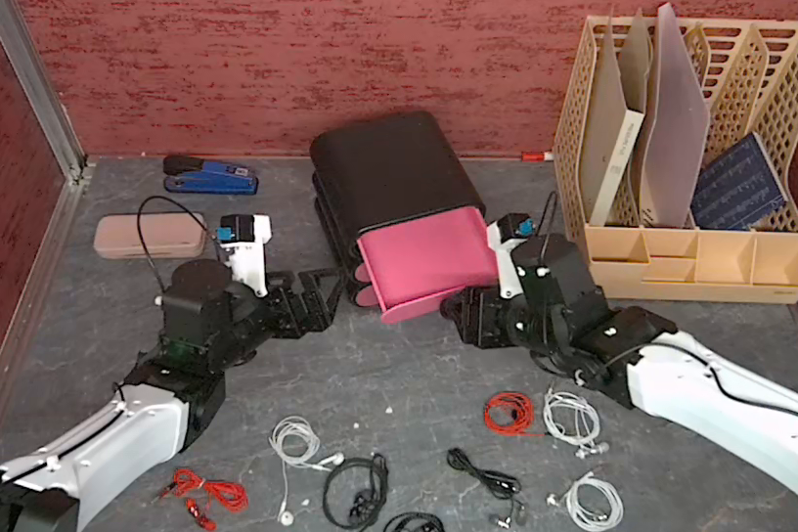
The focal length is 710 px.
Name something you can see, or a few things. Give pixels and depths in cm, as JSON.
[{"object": "dark blue notebook", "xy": [737, 187], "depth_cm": 103.9}, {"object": "beige paper folder", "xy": [621, 98], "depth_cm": 88.0}, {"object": "translucent grey folder", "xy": [673, 147], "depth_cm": 104.5}, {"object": "blue black stapler", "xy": [196, 174], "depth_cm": 117.5}]
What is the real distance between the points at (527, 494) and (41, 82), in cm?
94.0
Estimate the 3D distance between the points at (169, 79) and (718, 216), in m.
0.88
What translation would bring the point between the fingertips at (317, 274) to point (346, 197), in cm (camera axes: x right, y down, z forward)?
3.1, -9.9, 10.7
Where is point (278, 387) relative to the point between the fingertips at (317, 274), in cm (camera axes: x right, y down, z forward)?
-6.3, 16.2, 10.2
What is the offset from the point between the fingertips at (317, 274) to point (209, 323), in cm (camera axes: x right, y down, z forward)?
-8.7, 3.5, -18.2
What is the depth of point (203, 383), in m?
0.67
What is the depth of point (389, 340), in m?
1.01
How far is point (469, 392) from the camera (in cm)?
96.1
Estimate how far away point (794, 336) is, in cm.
102.9
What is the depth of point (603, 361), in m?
0.61
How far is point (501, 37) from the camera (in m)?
1.08
